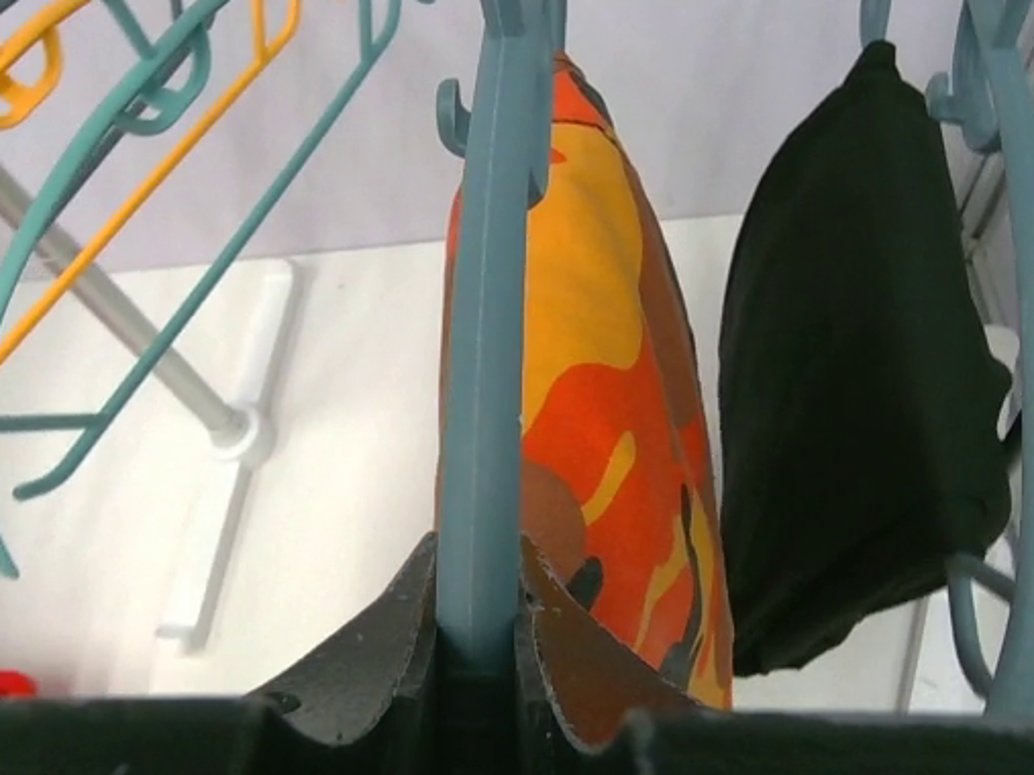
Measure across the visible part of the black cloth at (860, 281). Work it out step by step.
Real size: about 23.1 cm
Endpoints: (854, 68), (870, 613)
Apparent size = sqrt((870 - 854)^2 + (613 - 68)^2) = 545 px
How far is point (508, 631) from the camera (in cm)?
10.0
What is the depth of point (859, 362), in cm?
30.9
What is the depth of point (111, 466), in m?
0.707
